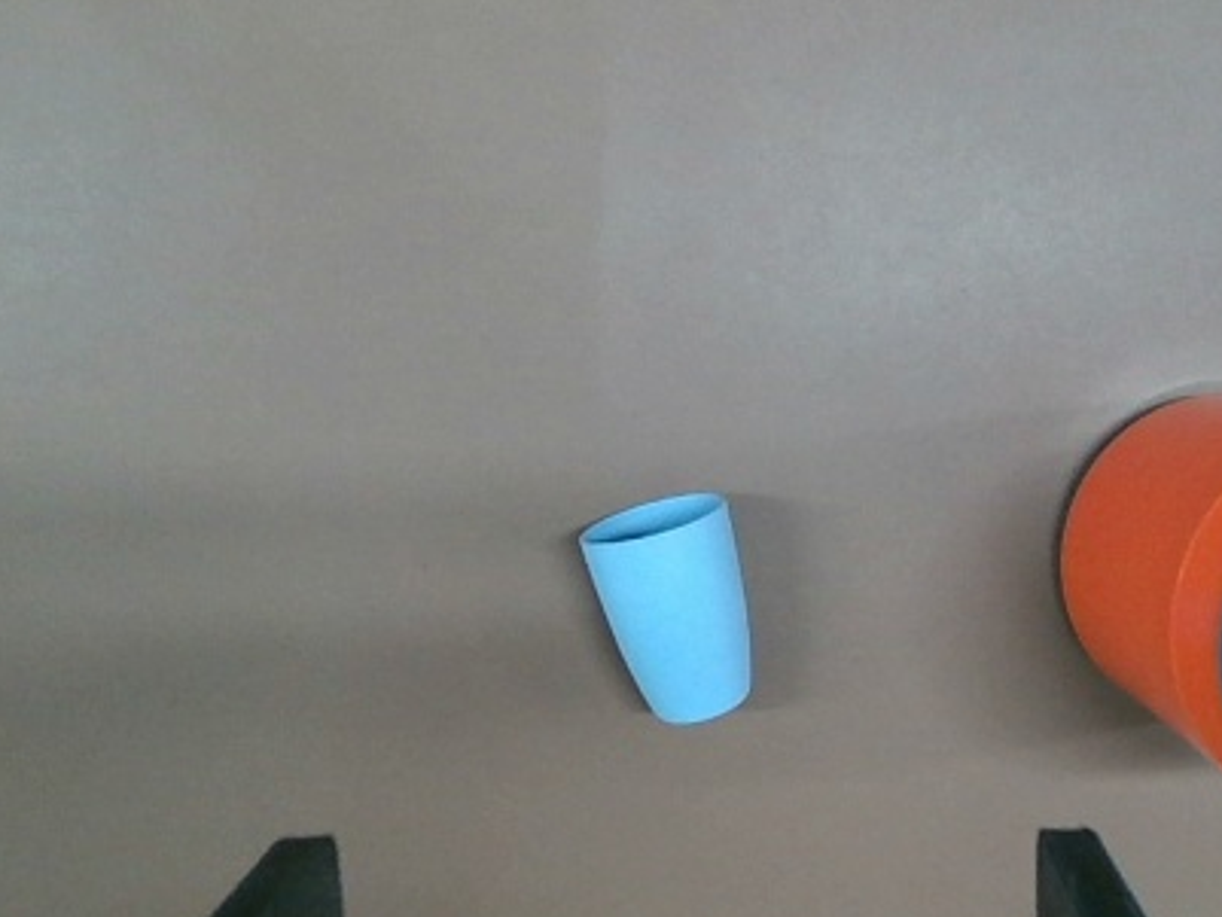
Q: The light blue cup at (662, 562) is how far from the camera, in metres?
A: 0.589 metres
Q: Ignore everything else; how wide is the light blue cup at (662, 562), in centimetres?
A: 6.9 centimetres
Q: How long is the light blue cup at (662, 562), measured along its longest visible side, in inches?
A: 4.7 inches
